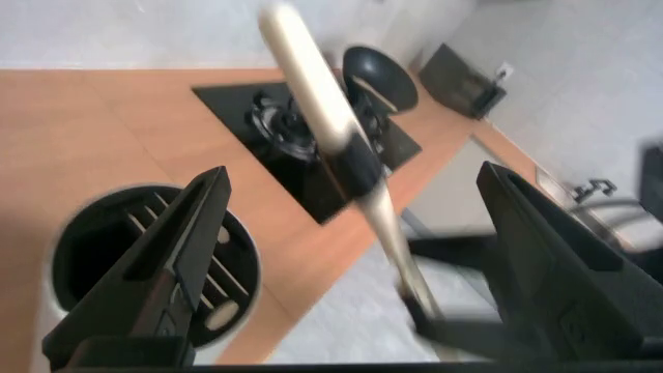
Query: Give an estimate of the distance between the holder near x=62, y=259 and the dark pan near x=378, y=78. In meters, please. Round it.
Result: 1.1
Query: which one closer to camera, the dark pan near x=378, y=78 or the point at x=625, y=27?
Result: dark pan near x=378, y=78
Query: Please verify whether the lens is less than 0.4 m from the holder near x=62, y=259. (Y/N)
Result: Y
